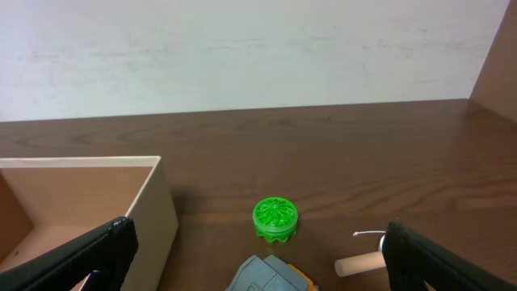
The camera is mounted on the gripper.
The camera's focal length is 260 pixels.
Input: Turn the image upside down: which of the green ribbed disc at pixel (275, 212) or the wooden handle at pixel (363, 263) would now appear lower?
(A) the wooden handle (B) the green ribbed disc
Output: (B) the green ribbed disc
Input: After rotating this photo by 360 degrees, is the wooden handle at pixel (363, 263) to the left or right of the green ribbed disc at pixel (275, 212)?
(A) right (B) left
Output: (A) right
Input: Is the wooden handle at pixel (363, 263)'s pixel column index in the image lower than the green ribbed disc at pixel (275, 212)'s?
(A) no (B) yes
Output: (A) no
